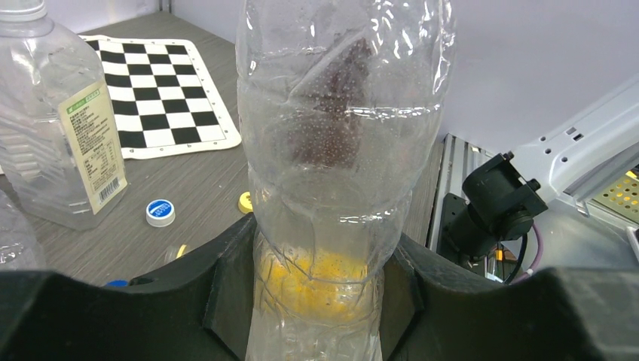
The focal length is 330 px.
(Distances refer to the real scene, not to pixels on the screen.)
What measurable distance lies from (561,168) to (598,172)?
0.381 m

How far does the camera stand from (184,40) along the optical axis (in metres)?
0.673

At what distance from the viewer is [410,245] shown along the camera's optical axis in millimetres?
104

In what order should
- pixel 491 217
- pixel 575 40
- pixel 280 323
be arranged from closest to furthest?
1. pixel 280 323
2. pixel 491 217
3. pixel 575 40

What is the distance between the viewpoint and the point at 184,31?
70.4 centimetres

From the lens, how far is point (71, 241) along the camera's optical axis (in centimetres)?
33.3

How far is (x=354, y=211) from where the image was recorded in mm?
91

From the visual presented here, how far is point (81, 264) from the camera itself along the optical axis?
0.320m

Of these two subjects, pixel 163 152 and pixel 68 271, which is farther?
pixel 163 152

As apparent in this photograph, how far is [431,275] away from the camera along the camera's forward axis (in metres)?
0.078

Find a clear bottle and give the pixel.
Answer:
(343, 128)

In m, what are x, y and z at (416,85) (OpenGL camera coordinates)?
(0.024, 0.024, -0.081)

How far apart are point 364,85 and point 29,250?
33.6 cm

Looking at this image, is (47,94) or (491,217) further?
(491,217)

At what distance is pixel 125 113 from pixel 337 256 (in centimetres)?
49.9

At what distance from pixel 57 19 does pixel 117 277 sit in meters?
0.535

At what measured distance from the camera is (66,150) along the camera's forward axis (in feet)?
0.891

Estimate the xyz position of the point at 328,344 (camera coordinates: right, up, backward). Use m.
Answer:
(0.003, -0.056, -0.111)
